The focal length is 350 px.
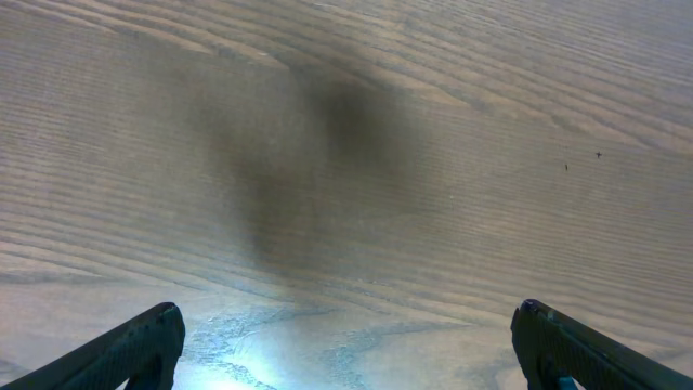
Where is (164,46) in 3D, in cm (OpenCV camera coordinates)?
(-14.7, -11.9, 27.7)

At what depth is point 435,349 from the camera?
0.864 feet

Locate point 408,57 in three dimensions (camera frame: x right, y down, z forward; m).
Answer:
(0.052, -0.122, 0.310)

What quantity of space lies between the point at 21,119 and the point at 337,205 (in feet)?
0.772

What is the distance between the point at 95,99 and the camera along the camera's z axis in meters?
0.260

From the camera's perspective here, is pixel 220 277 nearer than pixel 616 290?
Yes

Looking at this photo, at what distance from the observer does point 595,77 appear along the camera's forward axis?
0.338 metres

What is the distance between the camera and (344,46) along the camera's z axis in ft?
0.991

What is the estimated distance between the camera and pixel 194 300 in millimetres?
243

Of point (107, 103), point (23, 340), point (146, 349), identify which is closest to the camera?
point (146, 349)

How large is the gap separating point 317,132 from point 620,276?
0.287 meters

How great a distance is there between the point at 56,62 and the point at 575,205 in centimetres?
43.5

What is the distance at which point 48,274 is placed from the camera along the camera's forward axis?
0.232 m

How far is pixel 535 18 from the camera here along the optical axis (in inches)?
13.43

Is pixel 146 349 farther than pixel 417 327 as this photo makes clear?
No

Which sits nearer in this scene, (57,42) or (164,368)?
(164,368)

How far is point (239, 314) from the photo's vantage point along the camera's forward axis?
0.808 feet

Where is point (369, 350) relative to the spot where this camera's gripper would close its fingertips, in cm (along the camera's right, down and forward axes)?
(1.6, 7.9, 16.0)

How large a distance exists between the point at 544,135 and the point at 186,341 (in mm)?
334

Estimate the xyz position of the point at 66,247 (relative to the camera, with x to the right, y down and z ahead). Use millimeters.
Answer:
(-193, 35, 237)

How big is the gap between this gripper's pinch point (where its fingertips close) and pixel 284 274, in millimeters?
169

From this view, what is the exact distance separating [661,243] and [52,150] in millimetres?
502

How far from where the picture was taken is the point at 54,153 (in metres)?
0.248

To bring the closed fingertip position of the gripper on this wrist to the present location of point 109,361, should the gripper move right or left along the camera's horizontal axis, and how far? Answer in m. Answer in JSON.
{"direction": "left", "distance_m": 0.046}

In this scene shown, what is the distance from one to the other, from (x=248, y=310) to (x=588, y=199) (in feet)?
0.986

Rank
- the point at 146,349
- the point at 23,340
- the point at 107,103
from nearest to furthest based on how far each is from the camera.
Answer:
the point at 146,349, the point at 23,340, the point at 107,103

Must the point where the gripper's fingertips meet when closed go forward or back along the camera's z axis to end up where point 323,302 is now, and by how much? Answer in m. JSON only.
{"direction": "forward", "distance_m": 0.162}
